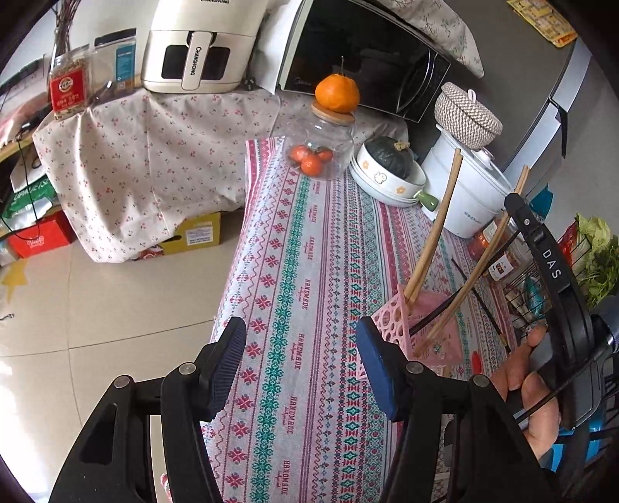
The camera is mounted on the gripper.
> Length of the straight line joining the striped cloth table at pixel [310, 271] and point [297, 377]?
Straight line: 13.7 centimetres.
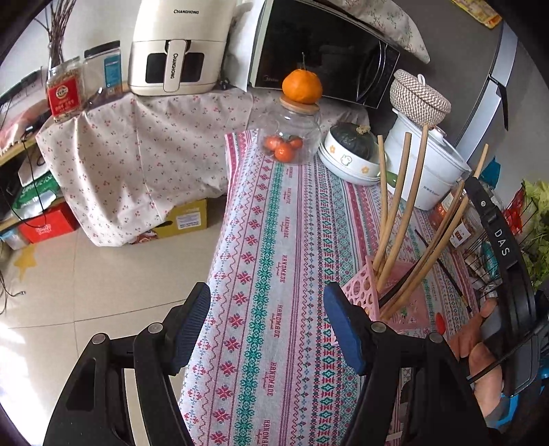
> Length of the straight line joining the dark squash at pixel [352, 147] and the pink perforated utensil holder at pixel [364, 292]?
Straight line: 31.6 centimetres.
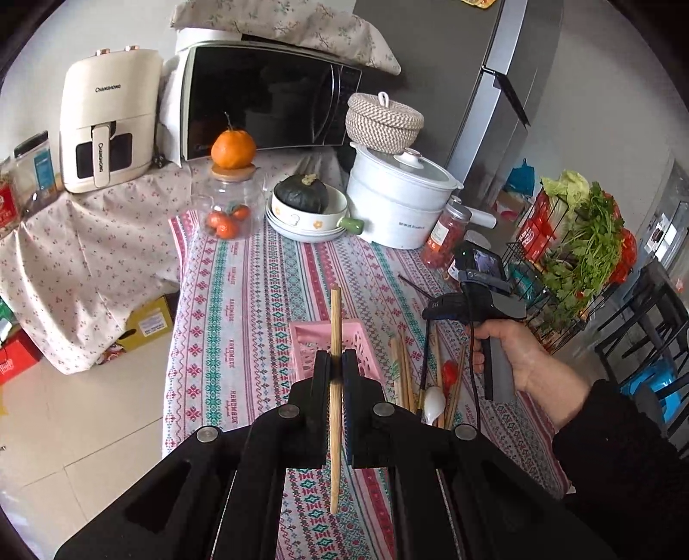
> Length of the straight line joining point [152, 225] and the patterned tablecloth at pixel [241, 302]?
Straight line: 34.1 centimetres.
